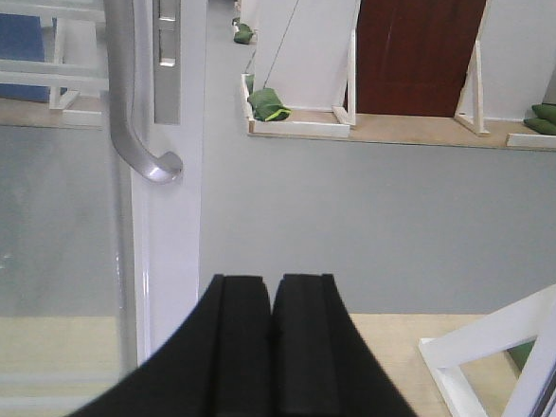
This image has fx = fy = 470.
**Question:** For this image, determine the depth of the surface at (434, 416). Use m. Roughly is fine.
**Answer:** 1.2

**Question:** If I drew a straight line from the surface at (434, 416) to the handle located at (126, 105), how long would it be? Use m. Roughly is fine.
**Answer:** 1.1

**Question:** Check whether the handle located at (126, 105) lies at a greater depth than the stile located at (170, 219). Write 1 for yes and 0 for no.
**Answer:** 0

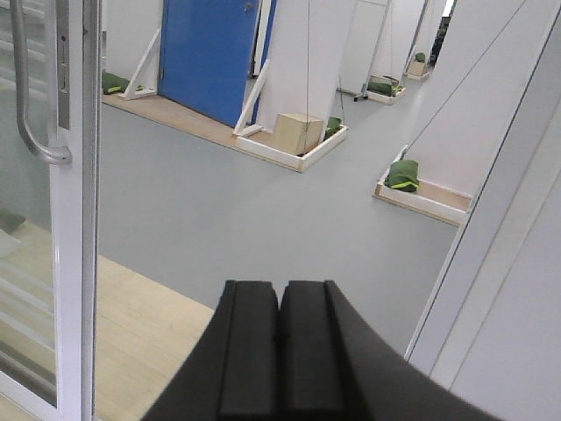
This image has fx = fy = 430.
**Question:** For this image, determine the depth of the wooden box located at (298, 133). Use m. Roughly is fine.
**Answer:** 3.0

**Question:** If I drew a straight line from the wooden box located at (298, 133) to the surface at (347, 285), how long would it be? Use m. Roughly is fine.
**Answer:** 1.3

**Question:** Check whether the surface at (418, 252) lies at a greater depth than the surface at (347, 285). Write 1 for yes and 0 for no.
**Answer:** 1

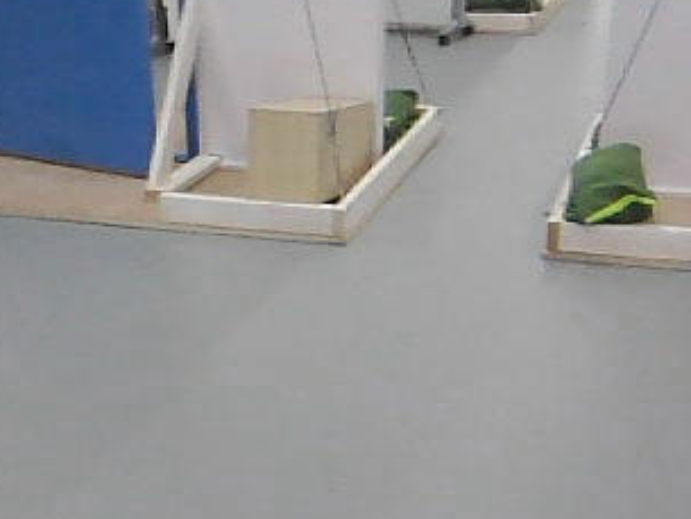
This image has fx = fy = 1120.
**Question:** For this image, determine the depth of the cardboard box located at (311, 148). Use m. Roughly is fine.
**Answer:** 2.9

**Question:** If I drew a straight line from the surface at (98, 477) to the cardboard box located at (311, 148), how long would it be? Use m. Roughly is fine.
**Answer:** 1.3

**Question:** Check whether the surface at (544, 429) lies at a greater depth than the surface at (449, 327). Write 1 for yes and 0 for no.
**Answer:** 0

